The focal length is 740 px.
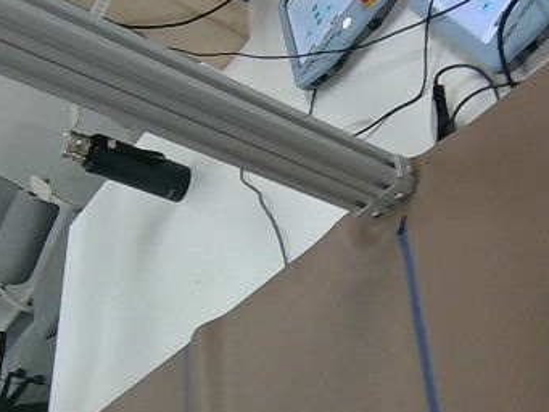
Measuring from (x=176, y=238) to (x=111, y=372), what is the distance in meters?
0.30

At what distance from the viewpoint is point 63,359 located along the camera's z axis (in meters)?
1.66

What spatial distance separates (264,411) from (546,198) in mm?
380

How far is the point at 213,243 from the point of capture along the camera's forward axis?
4.048ft

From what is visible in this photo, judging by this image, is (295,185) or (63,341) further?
(63,341)

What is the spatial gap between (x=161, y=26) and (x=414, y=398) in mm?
907

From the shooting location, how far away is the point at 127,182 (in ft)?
4.41

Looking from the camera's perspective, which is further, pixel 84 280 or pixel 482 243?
pixel 84 280

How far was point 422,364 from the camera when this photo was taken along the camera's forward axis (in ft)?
1.99

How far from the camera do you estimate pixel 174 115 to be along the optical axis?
0.58 m

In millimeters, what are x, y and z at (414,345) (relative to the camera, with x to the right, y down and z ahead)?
(119, 118, 620)

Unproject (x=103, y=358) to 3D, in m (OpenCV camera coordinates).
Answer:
(-0.338, 0.302, 1.471)

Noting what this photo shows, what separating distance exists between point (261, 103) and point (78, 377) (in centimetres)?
112.7

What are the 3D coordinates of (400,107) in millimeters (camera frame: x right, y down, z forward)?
(153, -120, 915)

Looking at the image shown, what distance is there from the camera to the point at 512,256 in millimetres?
562

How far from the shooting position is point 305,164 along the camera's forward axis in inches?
25.03

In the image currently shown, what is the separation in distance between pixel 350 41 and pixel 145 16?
17.65 inches

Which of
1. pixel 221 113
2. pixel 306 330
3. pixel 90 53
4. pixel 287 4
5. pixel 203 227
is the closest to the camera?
pixel 90 53

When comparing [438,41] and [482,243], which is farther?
[438,41]

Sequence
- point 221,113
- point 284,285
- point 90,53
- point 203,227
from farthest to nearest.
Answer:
point 203,227
point 284,285
point 221,113
point 90,53

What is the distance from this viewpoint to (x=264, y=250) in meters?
1.09

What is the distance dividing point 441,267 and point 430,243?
0.03m

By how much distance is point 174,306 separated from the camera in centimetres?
128.4
